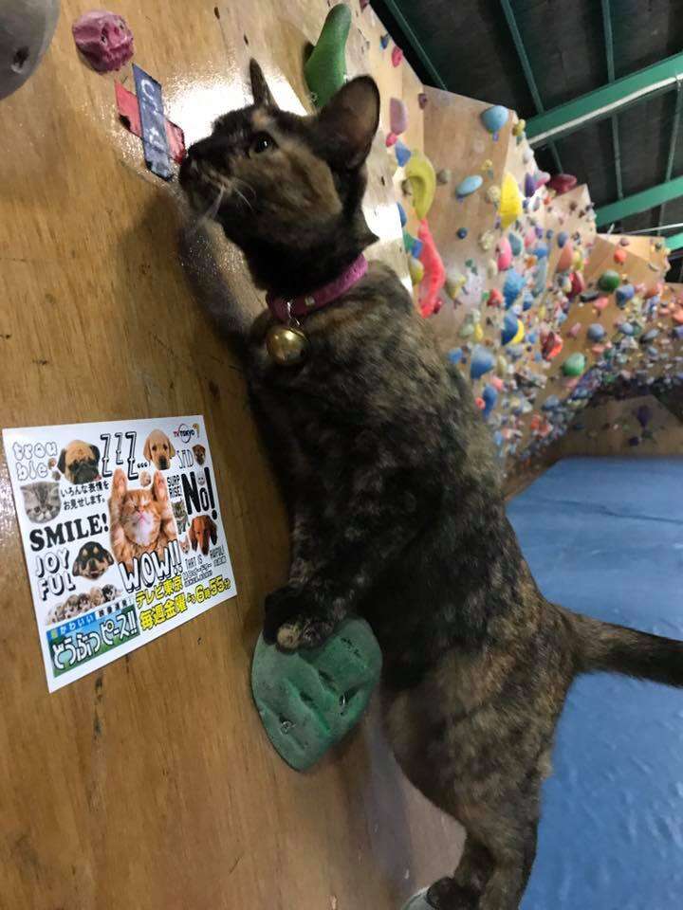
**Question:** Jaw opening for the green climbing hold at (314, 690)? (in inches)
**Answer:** Roughly 4.6 in.

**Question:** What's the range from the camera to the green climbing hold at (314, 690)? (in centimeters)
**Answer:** Roughly 59.2 cm.

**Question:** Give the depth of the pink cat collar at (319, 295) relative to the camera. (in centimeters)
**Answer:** Roughly 62.4 cm.

